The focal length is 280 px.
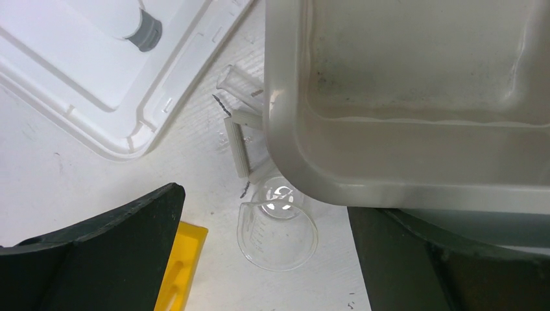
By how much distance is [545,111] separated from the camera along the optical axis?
0.659 ft

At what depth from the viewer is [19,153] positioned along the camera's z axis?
0.270 meters

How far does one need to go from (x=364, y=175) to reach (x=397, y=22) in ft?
0.518

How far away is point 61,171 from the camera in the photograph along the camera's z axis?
0.273 meters

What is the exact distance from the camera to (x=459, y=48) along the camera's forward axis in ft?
0.687

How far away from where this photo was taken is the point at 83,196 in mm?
280

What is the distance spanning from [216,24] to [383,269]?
0.683 ft

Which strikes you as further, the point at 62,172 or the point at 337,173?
the point at 62,172

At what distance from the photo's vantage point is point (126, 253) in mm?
93

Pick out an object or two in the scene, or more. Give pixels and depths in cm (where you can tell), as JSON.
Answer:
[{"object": "clear beaker", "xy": [277, 227]}, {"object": "clear tube", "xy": [241, 85]}, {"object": "yellow rack", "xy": [178, 272], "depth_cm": 28.2}, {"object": "white lid", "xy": [97, 72], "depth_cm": 24.0}]

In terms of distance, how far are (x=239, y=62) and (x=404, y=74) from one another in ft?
0.434

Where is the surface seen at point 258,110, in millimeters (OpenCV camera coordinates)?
(-13, -42, 242)

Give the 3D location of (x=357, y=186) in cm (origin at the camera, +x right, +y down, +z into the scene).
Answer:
(3.1, 1.0, 10.5)

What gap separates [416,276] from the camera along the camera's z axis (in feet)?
0.251

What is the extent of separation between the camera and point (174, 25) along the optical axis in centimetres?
22.5

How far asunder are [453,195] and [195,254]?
0.781 ft

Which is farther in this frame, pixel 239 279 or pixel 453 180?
pixel 239 279
